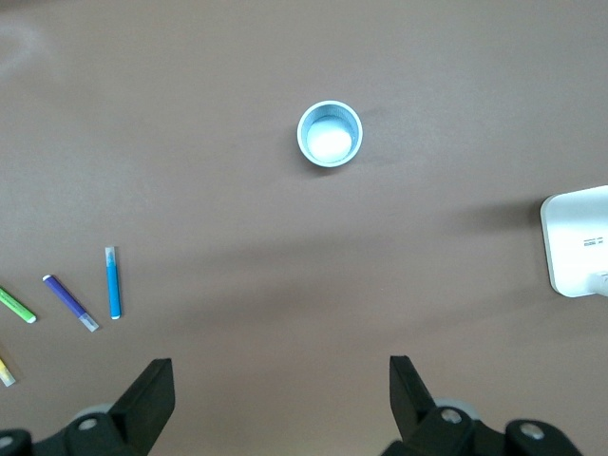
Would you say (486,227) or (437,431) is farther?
(486,227)

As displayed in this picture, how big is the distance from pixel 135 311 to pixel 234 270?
0.203m

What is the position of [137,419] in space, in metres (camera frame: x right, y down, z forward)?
(-0.055, 0.061, 0.118)

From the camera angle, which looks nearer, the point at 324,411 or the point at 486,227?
the point at 486,227

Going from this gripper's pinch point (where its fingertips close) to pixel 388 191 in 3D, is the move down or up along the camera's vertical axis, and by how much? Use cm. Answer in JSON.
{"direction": "up", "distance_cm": 12.2}

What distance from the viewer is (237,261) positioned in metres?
0.639

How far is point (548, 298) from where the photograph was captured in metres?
0.606

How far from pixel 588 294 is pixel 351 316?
0.384m

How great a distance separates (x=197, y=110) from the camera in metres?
0.611

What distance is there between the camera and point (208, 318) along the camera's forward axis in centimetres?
65.7

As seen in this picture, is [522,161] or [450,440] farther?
[522,161]

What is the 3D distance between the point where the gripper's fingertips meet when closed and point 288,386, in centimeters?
54.7

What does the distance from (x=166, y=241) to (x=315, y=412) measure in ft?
1.338

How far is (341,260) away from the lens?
0.625 meters

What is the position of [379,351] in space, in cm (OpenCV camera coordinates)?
(12.8, 21.2, 64.0)

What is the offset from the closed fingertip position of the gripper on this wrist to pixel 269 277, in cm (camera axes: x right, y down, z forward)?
(-5.3, 2.4, 47.5)

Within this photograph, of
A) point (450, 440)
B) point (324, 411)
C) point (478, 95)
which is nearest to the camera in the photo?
point (450, 440)

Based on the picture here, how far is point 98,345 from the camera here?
682 millimetres

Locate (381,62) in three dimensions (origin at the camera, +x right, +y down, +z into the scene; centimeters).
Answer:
(11.9, -26.5, 57.8)

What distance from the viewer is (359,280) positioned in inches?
24.68

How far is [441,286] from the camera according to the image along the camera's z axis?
617mm

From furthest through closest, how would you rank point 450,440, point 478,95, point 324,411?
point 324,411
point 478,95
point 450,440

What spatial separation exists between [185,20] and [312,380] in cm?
64.8

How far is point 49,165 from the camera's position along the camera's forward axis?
2.111 feet

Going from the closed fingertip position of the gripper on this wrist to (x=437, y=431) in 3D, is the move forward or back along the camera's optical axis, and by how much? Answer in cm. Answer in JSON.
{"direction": "back", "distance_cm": 6.6}

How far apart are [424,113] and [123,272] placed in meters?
0.585

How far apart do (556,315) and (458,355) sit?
17.3cm
